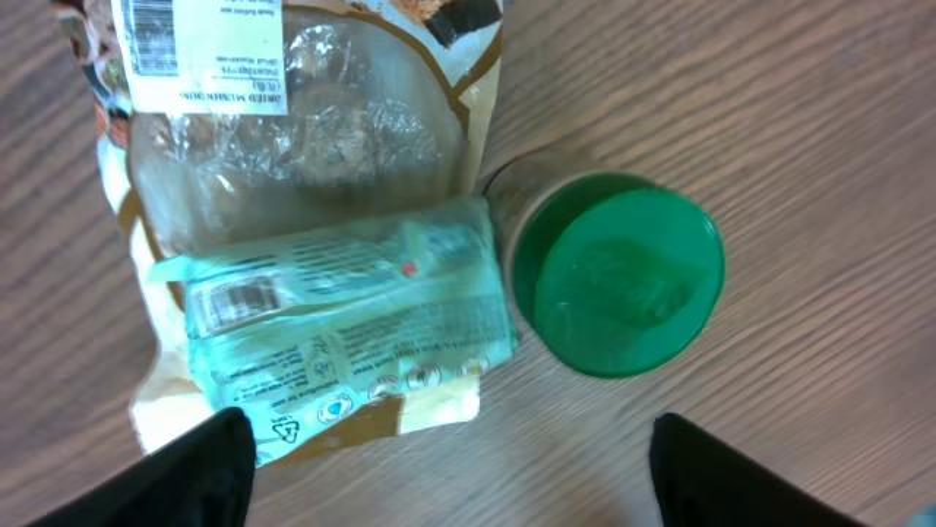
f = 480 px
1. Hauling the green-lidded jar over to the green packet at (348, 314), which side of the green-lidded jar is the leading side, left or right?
left
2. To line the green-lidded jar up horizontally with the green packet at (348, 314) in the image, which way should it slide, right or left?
left
